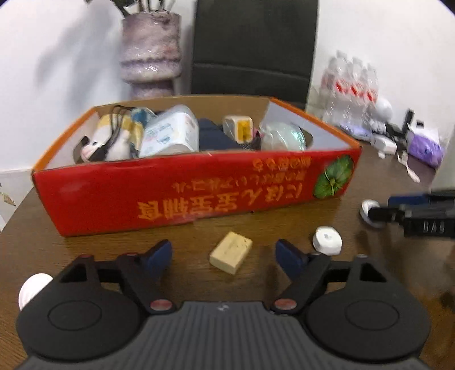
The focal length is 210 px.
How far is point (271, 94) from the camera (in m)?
0.407
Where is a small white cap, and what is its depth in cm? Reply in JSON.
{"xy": [327, 240], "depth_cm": 17.0}
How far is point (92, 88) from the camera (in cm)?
43.4
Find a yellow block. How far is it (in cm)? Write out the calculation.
Pixel: (231, 252)
Endpoints: (218, 243), (243, 260)
Span in the image = sqrt((243 - 218)^2 + (260 - 243)^2) = 30 px
Physical span ≈ 2.3 cm
Distance = focal length * physical span / span in the image = 210 * 2.3 / 30 = 16.1 cm
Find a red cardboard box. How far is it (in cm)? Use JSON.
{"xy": [199, 187], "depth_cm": 16.4}
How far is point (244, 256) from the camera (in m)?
0.157
